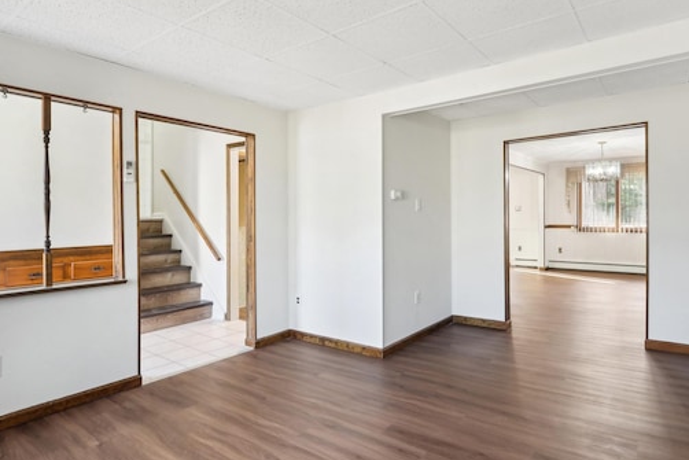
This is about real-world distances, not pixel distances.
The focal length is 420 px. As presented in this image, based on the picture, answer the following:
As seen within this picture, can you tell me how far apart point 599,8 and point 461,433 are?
2.58m

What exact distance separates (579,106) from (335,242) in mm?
2909

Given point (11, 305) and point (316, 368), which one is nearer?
point (11, 305)

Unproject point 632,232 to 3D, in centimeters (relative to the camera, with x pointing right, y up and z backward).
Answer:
(602, -5, -851)

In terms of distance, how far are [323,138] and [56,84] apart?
2.23 m

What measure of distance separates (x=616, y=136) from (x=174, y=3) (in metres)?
6.51

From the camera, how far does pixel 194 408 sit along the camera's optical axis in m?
2.99

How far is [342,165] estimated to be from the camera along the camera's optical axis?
4.16 m

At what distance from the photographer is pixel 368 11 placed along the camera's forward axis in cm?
231

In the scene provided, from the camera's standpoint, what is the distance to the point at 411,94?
144 inches

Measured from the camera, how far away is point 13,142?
420 centimetres

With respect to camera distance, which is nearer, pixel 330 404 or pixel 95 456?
pixel 95 456

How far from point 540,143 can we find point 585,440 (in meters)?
5.54

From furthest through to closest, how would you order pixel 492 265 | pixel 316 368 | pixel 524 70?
1. pixel 492 265
2. pixel 316 368
3. pixel 524 70

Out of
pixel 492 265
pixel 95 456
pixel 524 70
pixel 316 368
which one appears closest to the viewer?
pixel 95 456

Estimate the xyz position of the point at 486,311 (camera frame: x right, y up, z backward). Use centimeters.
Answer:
(166, -94, -484)

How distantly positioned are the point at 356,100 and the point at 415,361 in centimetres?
251

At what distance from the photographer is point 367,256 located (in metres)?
3.99

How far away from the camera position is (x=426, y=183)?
4.56 metres

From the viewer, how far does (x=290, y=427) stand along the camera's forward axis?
2679 mm

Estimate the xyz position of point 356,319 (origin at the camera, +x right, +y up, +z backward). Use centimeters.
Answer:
(12, -86, -410)

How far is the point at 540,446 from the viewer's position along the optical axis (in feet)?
7.73

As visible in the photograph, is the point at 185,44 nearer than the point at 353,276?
Yes
